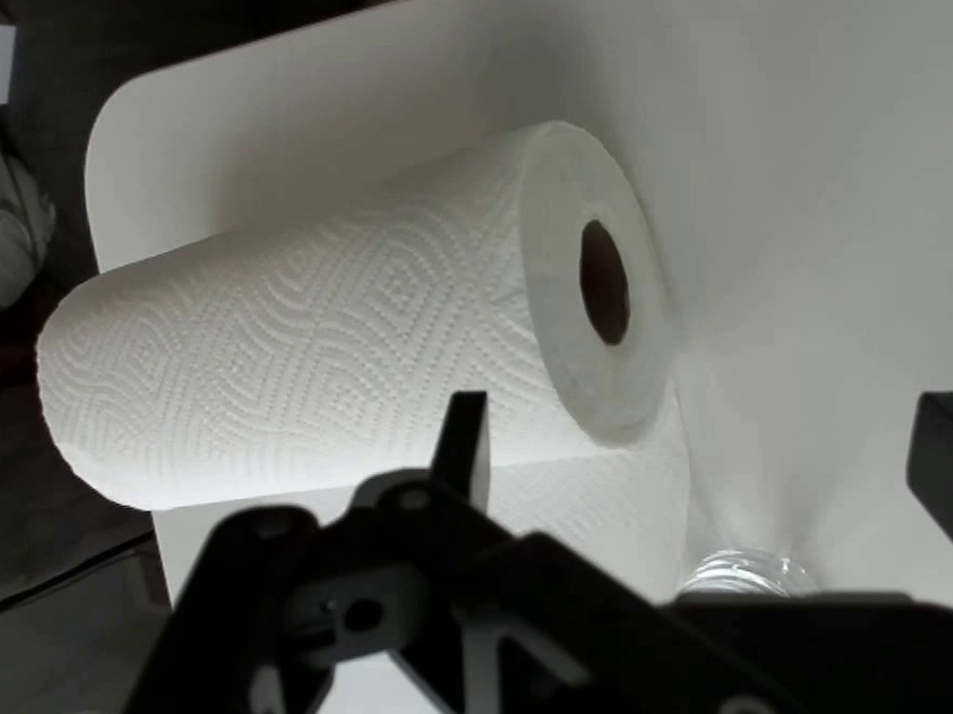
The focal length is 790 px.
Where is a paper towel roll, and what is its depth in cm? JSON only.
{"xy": [253, 363], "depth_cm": 30.5}
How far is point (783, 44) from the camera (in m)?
0.308
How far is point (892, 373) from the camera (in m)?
0.312
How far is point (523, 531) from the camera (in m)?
0.407
